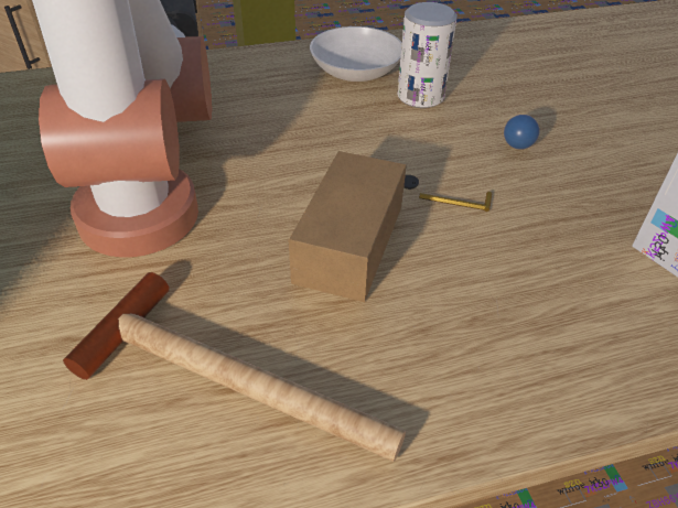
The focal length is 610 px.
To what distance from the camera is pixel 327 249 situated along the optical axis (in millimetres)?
552

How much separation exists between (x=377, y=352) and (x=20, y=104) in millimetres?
620

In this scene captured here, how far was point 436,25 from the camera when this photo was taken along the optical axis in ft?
2.462

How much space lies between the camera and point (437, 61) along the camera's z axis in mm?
785

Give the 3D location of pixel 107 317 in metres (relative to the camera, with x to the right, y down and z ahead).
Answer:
(-0.203, 0.056, 0.535)

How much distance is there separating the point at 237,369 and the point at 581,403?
288 mm

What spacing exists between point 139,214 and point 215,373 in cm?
20.6

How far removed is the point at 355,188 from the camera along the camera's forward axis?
0.613m

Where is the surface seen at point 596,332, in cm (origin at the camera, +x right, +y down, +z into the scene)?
(23.9, 7.3, 56.5)

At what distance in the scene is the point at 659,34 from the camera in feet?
3.312

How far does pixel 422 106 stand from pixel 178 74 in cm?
33.0

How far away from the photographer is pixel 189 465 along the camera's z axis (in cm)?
46.7

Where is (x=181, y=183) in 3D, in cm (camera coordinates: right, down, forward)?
(-17.0, -7.6, 65.6)

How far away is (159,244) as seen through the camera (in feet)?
2.038

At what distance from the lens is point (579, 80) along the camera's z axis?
896mm

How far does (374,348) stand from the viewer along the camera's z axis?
54.8 cm
